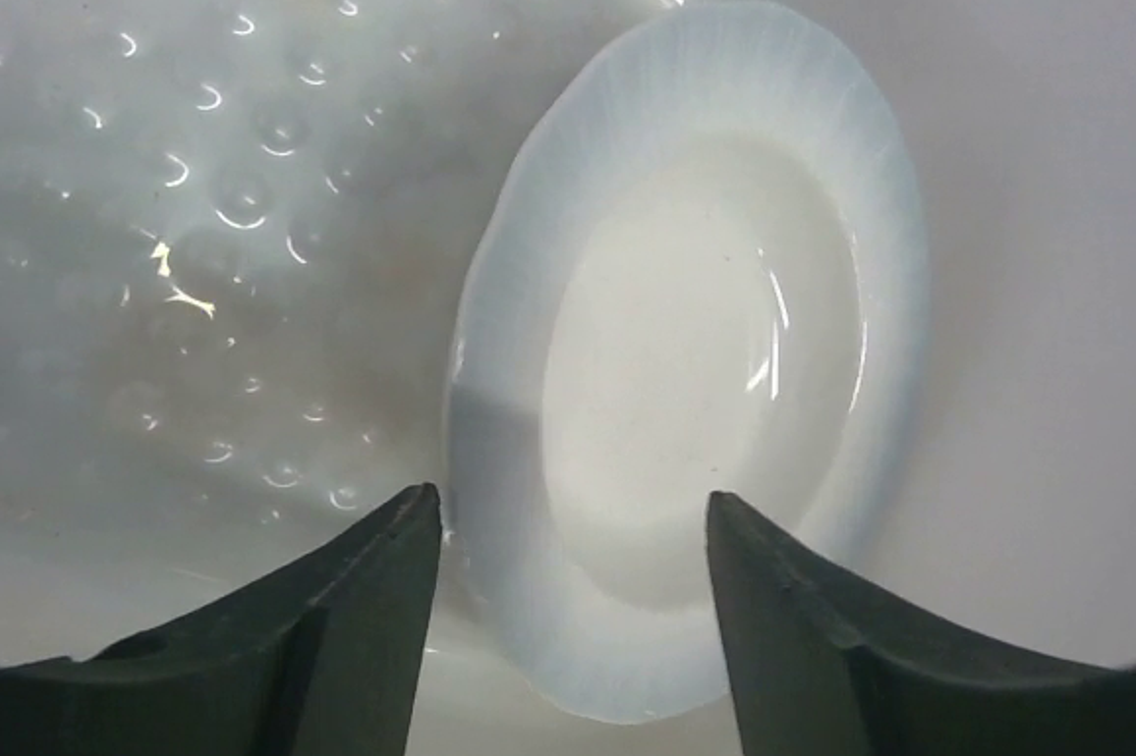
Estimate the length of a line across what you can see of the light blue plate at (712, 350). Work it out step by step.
Actual size ≈ 17.5 cm
Opposite edges: (591, 715), (776, 6)
Size in pixels = √((776 − 591)² + (715 − 6)²) = 733 px
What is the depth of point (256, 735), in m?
0.067
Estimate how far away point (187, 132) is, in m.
0.169
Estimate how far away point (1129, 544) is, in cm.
20.4
